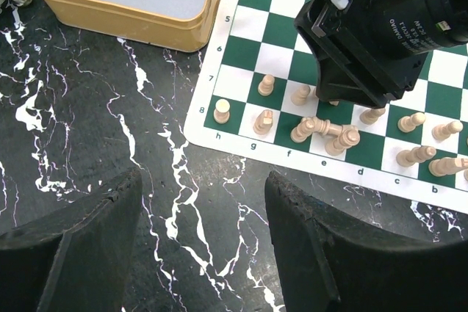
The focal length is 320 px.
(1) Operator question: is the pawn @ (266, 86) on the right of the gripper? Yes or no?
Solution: Yes.
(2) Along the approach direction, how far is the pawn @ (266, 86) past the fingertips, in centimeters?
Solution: 16.5 cm.
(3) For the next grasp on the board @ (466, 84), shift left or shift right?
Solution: Right.
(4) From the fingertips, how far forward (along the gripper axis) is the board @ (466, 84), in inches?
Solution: 7.1 in.
